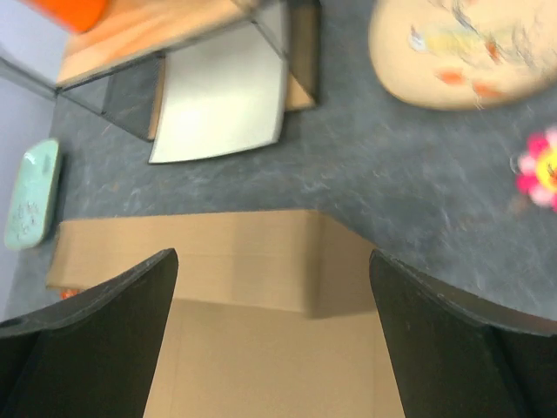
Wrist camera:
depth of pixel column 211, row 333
0.423 m.
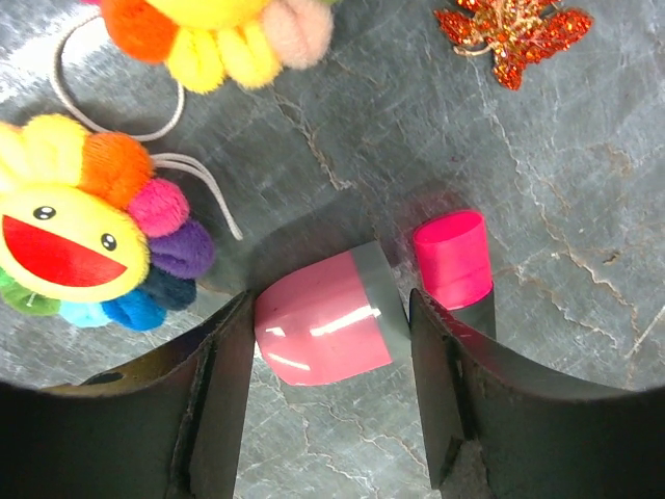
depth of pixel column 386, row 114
0.128 m.
